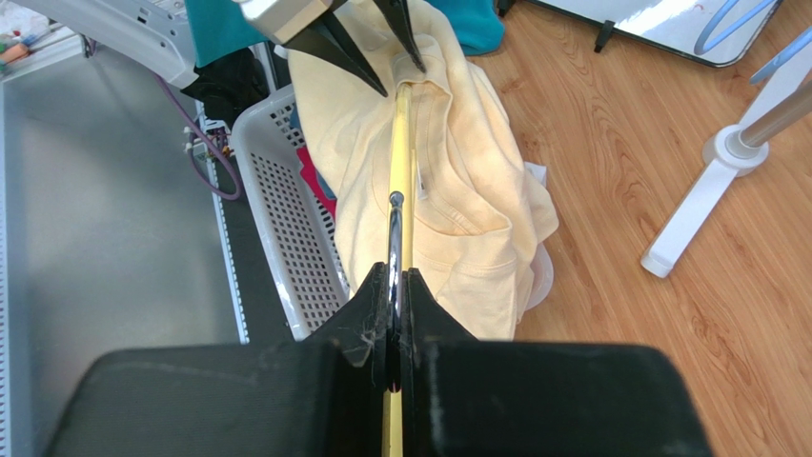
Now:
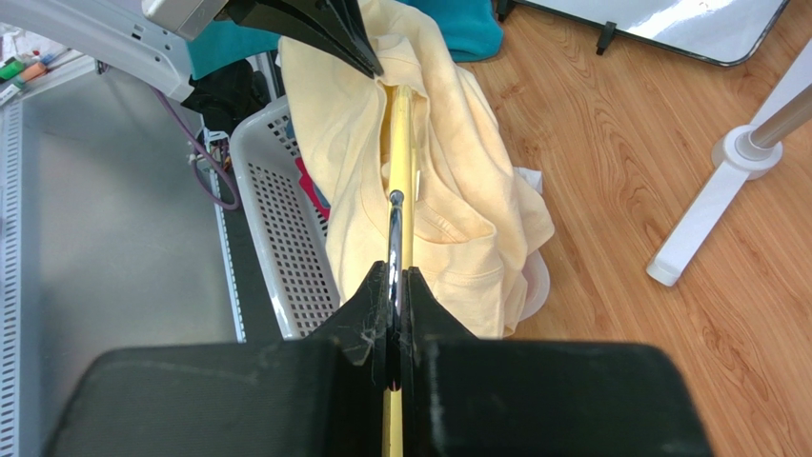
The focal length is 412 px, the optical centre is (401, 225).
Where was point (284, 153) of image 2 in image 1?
[285, 143]
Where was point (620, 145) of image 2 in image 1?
[616, 141]
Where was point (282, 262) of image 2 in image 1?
[287, 253]
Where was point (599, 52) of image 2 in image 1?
[597, 50]
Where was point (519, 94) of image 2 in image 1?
[519, 89]
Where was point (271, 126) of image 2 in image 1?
[273, 116]
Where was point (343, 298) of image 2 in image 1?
[352, 291]
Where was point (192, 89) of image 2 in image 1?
[196, 76]
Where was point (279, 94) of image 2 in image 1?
[279, 84]
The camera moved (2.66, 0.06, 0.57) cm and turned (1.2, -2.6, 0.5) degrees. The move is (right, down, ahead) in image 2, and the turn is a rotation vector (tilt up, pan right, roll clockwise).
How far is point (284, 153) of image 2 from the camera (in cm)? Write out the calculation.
In image 1: (285, 143)
Lens distortion: small
With the camera's turn undone = (285, 143) rotated by (-1.2, 2.6, -0.5) degrees = (305, 154)
Disparity in x = 305 - 284 = 21 px
Pixels from centre = 305 - 401 = -96 px
Depth = (focal length · move right - pixels from centre · move ahead) / disparity = (412 · 2.66 - (-96) · 0.57) / 21 = (1095.92 - (-54.72)) / 21 = 1150.64 / 21 = 54.8 cm
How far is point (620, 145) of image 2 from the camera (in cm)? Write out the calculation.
In image 1: (616, 141)
Lens distortion: small
With the camera's turn undone = (616, 141) rotated by (-1.2, 2.6, -0.5) degrees = (639, 146)
Disparity in x = 639 - 620 = 19 px
Pixels from centre = 639 - 401 = 238 px
Depth = (focal length · move right - pixels from centre · move ahead) / disparity = (412 · 2.66 - 238 · 0.57) / 19 = (1095.92 - 135.66) / 19 = 960.26 / 19 = 50.5 cm
